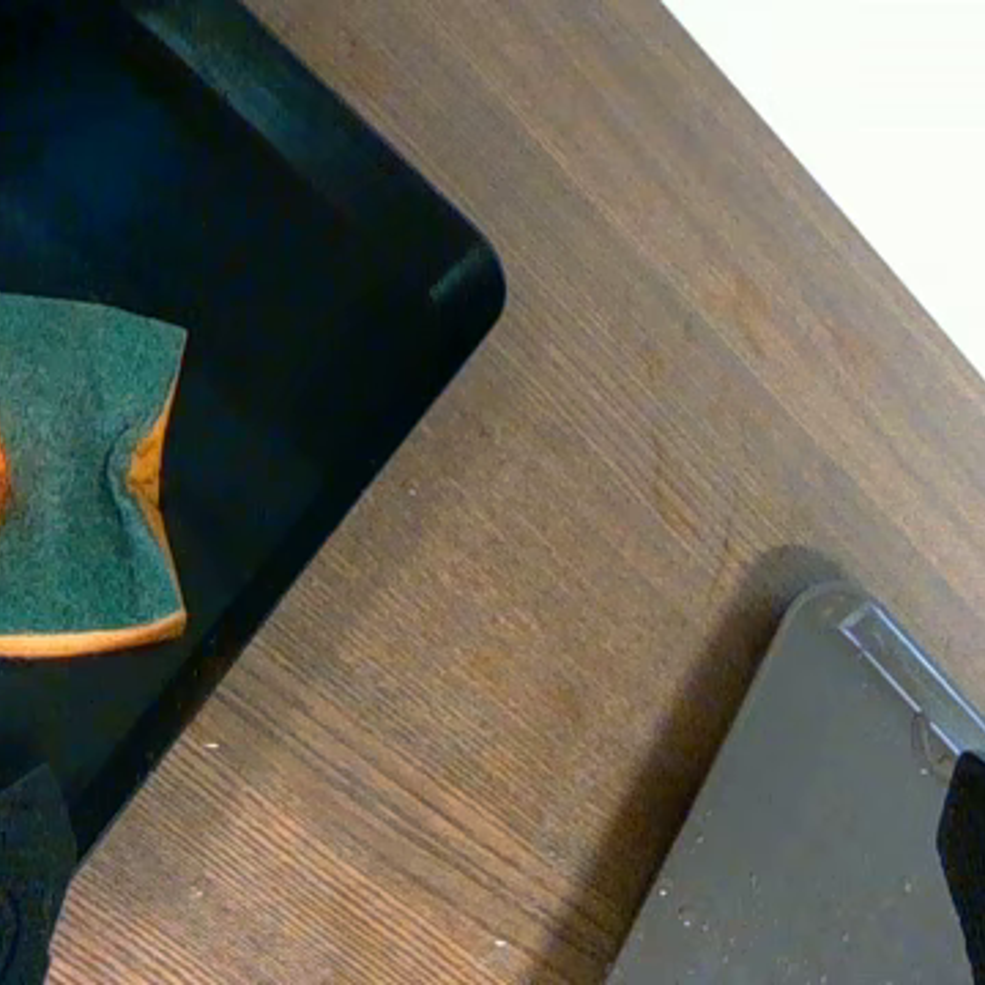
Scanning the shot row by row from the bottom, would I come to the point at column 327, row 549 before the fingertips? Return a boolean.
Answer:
False.
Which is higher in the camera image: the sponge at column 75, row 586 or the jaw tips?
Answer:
In the camera image, the sponge at column 75, row 586 appears higher than the jaw tips.
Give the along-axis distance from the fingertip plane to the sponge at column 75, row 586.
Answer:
Looks like 127 mm.
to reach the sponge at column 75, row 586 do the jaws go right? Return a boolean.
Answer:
false
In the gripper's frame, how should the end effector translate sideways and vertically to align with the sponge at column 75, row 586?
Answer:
It's 115 mm left and 52 mm down.
